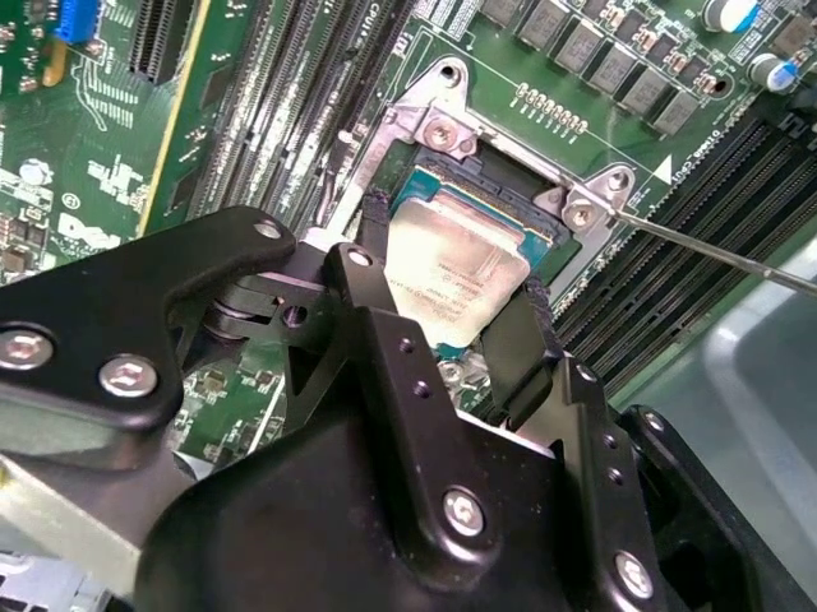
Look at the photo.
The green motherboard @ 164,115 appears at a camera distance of 13.9 centimetres.
